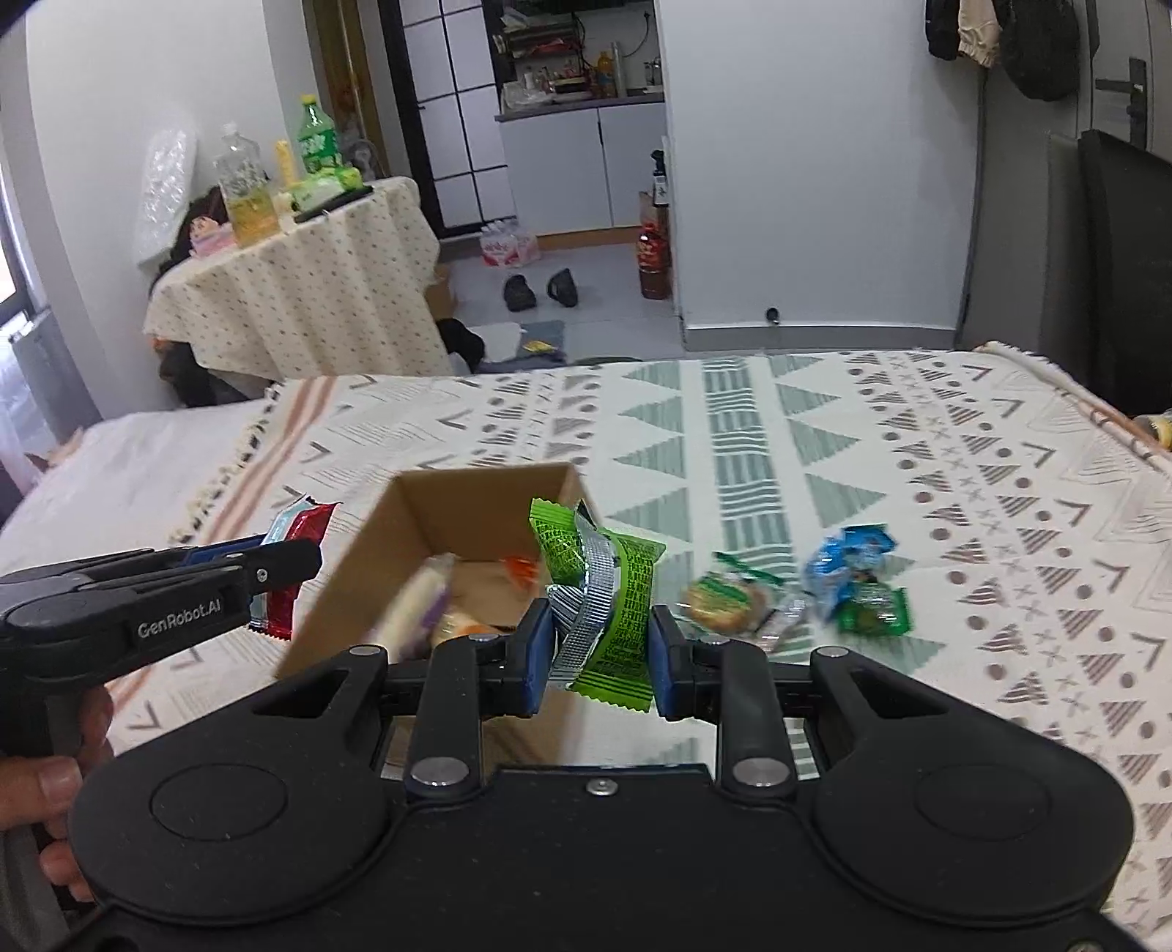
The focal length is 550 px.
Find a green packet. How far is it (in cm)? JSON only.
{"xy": [600, 570], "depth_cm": 13.5}
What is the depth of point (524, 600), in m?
0.408
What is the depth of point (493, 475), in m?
0.396
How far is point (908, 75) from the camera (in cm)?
100.8
